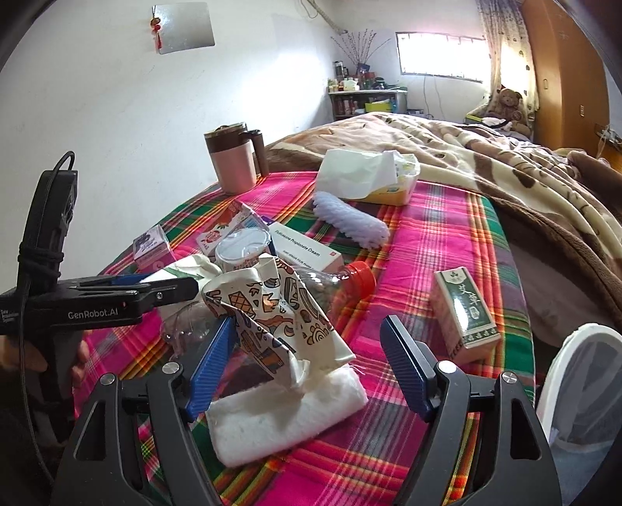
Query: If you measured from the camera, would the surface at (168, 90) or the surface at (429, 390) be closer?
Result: the surface at (429, 390)
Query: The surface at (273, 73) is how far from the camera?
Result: 140.4 centimeters
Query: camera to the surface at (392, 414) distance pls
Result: 12.1 centimeters
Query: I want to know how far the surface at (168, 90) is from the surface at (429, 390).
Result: 146.1 centimeters
